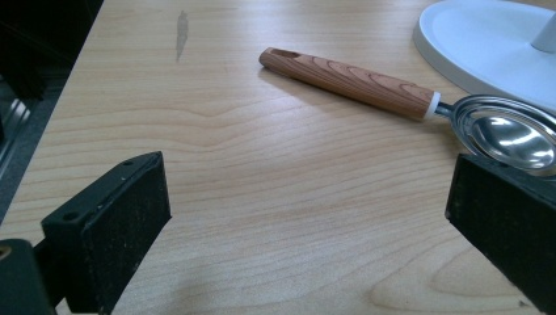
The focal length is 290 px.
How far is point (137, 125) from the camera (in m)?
0.17
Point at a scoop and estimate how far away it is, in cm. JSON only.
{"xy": [504, 127], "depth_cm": 16.7}
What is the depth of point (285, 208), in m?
0.14
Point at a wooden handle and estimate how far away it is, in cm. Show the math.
Pixel: (379, 89)
Opposite edges: (261, 56), (435, 107)
Size in pixels = √((435 - 261)² + (107 - 56)²) = 181 px
Actual size ≈ 12.0 cm
Distance = focal length × actual size / size in pixels = 290 × 12.0 / 181 = 19.2 cm
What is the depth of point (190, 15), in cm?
26.4
